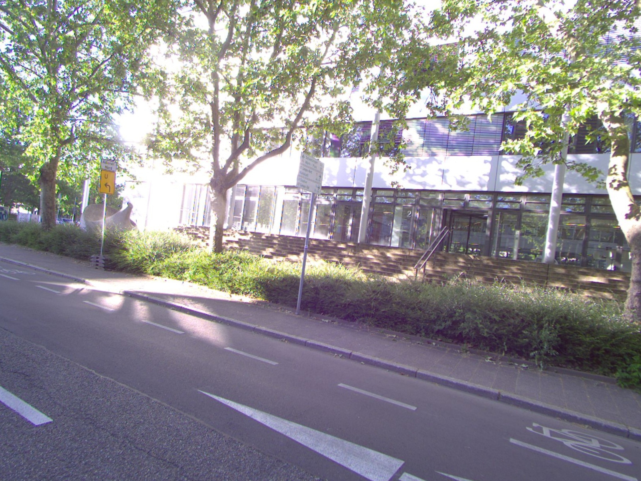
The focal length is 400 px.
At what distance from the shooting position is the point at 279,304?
32.2 feet

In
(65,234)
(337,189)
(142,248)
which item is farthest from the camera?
(337,189)

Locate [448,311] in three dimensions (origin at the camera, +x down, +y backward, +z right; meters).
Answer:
(1.34, -7.86, 2.50)

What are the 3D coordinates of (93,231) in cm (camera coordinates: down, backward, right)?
(-32, -1444, -853)

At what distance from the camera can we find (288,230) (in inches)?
1036

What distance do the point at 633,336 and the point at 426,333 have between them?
327 centimetres

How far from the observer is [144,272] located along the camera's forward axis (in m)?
12.2

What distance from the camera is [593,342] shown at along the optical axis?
22.0 ft

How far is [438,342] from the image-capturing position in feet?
25.6

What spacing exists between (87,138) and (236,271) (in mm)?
11757

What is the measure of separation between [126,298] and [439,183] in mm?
16529

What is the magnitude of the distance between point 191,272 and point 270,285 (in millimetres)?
2725

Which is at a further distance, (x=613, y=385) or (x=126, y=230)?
(x=126, y=230)

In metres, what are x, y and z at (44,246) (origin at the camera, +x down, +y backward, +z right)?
(0.24, -15.41, -11.17)

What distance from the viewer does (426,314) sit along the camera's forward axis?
8.26 meters

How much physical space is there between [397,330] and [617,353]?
3.63 metres

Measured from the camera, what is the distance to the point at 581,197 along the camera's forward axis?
59.8ft

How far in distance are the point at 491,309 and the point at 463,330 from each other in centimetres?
79

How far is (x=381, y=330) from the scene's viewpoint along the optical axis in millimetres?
8435

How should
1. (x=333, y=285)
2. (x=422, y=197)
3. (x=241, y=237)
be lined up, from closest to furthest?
(x=333, y=285) → (x=241, y=237) → (x=422, y=197)

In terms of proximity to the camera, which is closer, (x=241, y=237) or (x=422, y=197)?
(x=241, y=237)

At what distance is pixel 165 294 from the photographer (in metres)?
9.71

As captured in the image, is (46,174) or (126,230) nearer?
(126,230)
